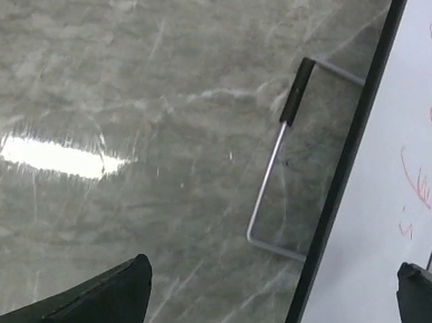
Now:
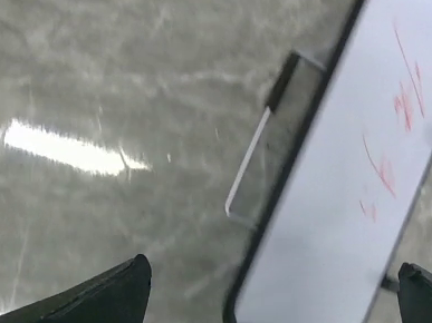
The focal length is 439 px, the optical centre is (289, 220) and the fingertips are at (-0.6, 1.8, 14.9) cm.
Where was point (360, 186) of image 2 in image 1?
[398, 207]
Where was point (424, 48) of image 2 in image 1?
out of view
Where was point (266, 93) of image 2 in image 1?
[280, 105]
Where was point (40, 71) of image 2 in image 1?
[33, 108]
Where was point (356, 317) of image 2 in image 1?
out of view
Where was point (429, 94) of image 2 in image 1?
out of view
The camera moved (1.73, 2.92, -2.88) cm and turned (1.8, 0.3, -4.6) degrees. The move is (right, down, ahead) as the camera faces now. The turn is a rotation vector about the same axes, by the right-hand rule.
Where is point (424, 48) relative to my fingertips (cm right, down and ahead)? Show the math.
In image 1: out of view, so can't triangulate
Depth ≈ 30.8 cm
Right of the camera ≈ 9.6 cm
Down from the camera ≈ -12.2 cm
From the fingertips = (right, down, depth) - fingertips = (9.6, -12.2, 30.8) - (-0.6, 1.8, 14.9) = (10.2, -14.0, 15.9) cm
Is that point where the fingertips would close? no
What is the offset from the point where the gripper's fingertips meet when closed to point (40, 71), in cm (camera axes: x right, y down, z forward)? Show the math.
In image 1: (33, 108)
Lens distortion: small
Corrected for the turn = (33, 108) rotated by (-1.8, -0.3, 4.6) degrees = (41, 102)
Shift in y = 102 - 71 = 31 px
Pixels from centre = 102 - 220 = -118 px
Depth = (focal length · move down - pixels from centre · move ahead) / shift = (439 · 2.92 - (-118) · (-2.88)) / 31 = (1281.88 - 339.84) / 31 = 942.04 / 31 = 30.4 cm
Right of the camera ≈ -17.5 cm
Down from the camera ≈ -10.4 cm
From the fingertips = (right, down, depth) - fingertips = (-17.5, -10.4, 30.4) - (-0.6, 1.8, 14.9) = (-16.9, -12.2, 15.5) cm
Is that point where the fingertips would close? no
